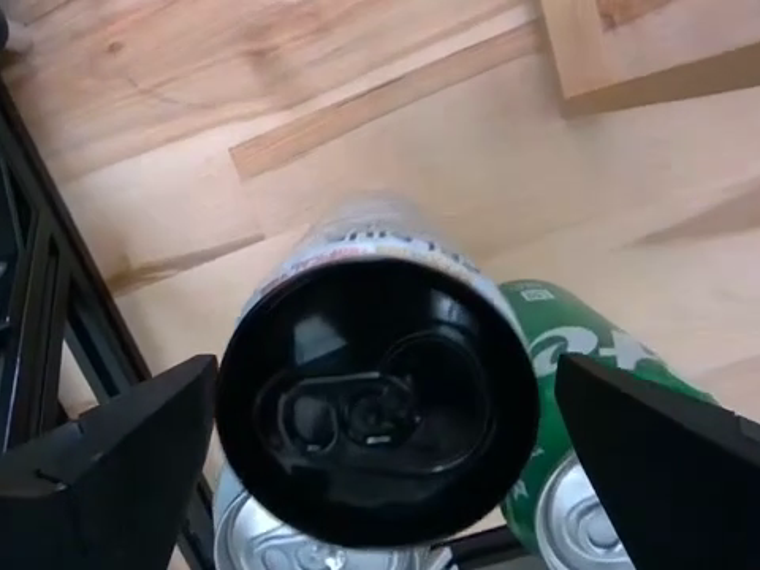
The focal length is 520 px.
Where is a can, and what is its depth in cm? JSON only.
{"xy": [379, 396], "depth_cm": 9.5}
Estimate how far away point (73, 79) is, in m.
0.226
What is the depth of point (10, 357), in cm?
18.2
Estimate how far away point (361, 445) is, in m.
0.097
